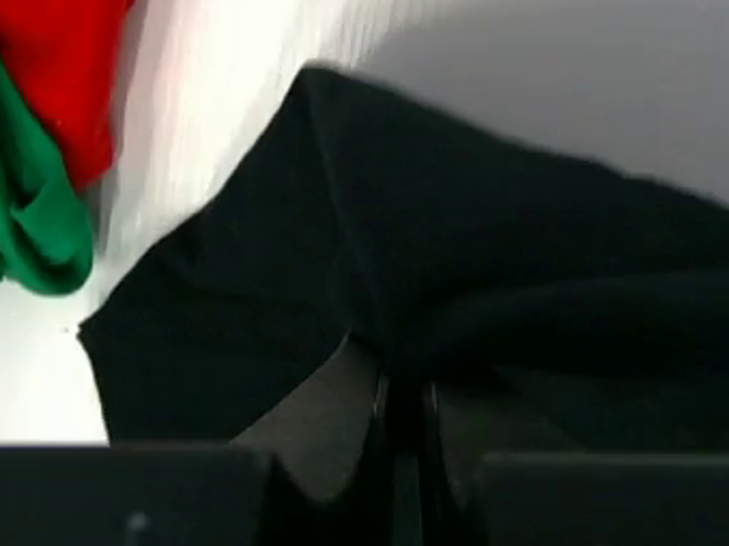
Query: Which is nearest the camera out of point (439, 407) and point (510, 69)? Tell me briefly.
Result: Point (439, 407) is nearer the lens.
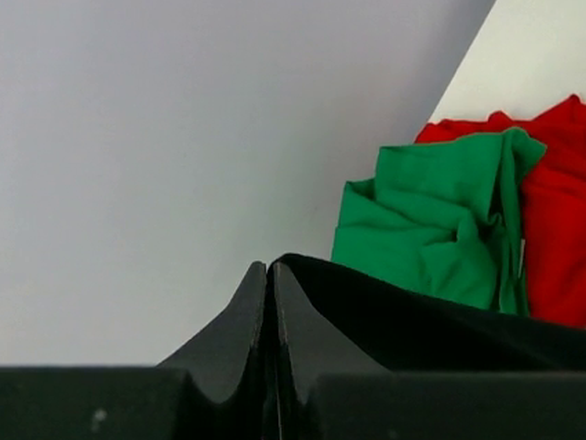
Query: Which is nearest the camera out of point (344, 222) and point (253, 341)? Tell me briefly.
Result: Point (253, 341) is nearer the lens.
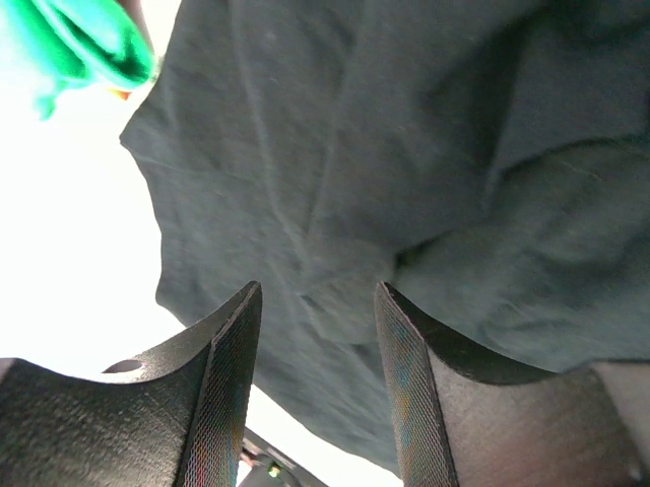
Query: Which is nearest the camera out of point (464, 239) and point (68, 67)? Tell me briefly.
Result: Point (464, 239) is nearer the lens.
